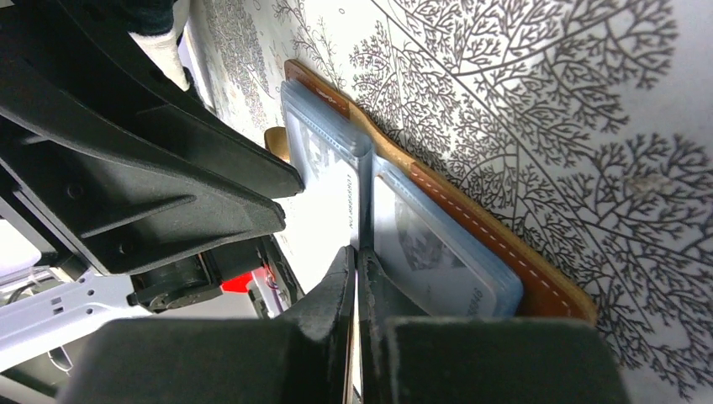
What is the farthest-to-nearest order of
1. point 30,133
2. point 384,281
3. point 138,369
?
point 30,133
point 384,281
point 138,369

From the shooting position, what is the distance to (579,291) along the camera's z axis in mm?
74

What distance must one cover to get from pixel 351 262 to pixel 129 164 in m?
0.086

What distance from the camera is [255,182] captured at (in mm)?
169

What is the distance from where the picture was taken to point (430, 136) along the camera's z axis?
0.101 meters

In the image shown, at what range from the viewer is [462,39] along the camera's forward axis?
0.259ft

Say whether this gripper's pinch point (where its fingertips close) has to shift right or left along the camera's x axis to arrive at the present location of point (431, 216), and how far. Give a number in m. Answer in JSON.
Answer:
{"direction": "right", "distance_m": 0.020}

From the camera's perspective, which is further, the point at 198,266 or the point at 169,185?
the point at 198,266

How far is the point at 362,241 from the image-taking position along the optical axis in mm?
139

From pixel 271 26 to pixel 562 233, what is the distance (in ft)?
0.544

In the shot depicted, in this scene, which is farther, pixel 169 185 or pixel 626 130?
pixel 169 185

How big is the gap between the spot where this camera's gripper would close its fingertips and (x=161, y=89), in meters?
0.109

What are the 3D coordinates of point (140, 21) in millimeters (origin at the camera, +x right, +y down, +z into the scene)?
(-125, -105, 204)

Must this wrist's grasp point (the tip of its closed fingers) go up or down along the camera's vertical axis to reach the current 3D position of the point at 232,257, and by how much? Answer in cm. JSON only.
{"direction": "down", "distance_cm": 4.3}

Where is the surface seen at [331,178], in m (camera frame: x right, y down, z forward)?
(-0.011, -0.011, 0.142)

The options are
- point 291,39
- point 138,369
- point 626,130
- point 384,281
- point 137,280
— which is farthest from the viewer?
point 137,280

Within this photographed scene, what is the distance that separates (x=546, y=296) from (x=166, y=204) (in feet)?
0.439

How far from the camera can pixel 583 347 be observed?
1.22 inches

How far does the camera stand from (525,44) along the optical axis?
67 millimetres

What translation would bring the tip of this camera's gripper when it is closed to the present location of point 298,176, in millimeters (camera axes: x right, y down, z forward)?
(-28, -32, 19)

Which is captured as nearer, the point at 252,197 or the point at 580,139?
the point at 580,139

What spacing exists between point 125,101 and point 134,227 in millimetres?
55

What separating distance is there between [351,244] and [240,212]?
1.80 inches

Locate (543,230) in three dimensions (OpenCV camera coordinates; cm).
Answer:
(4.0, 0.5, 7.8)

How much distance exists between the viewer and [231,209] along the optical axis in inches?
5.64

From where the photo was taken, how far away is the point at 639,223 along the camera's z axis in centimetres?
6.0
